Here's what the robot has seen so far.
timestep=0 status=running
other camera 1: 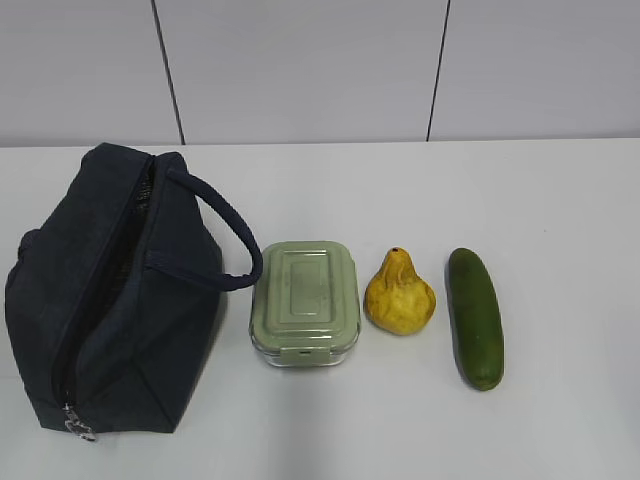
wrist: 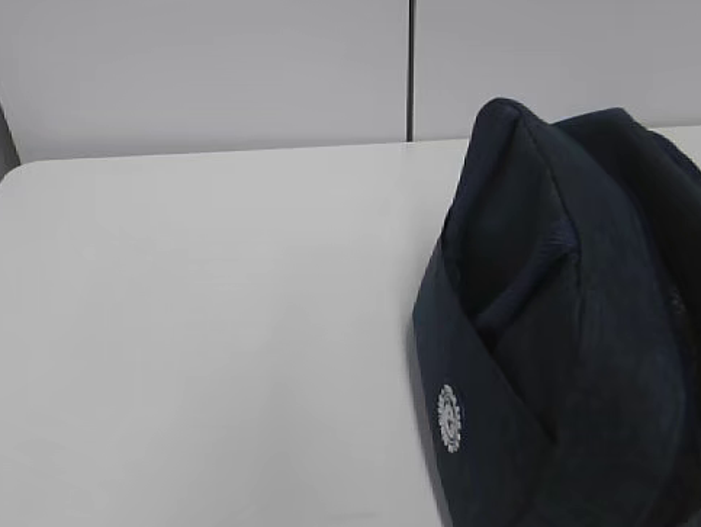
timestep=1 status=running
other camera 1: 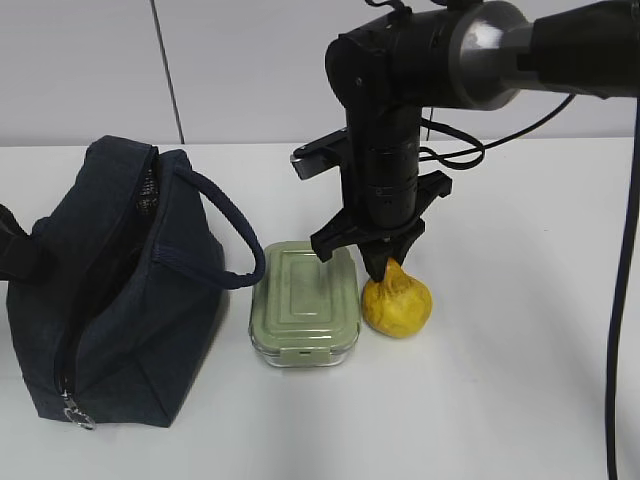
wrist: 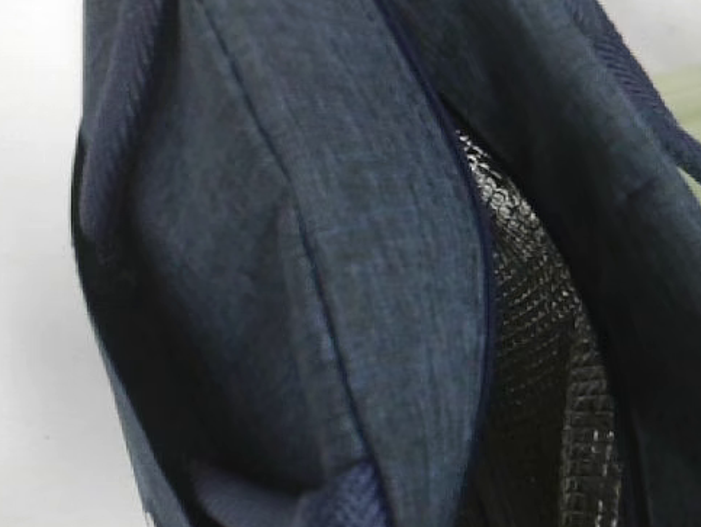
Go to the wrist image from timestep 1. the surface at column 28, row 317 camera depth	25.6cm
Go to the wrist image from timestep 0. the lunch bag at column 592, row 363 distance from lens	24.8cm
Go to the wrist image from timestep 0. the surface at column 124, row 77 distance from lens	58.9cm
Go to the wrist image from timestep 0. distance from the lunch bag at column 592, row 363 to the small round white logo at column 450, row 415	10.8cm
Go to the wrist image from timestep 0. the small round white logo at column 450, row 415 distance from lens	34.2cm
